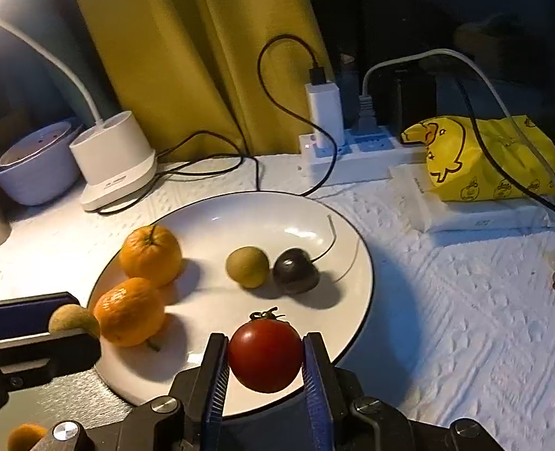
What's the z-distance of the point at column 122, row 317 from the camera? Approximately 16.0 centimeters.
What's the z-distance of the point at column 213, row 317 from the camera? Approximately 19.3 centimeters.
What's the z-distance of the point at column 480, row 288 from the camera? Approximately 18.2 centimeters.
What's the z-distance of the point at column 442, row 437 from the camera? Approximately 6.1 centimeters.
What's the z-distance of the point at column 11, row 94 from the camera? Approximately 39.1 centimeters.
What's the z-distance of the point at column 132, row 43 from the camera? Approximately 30.0 centimeters.
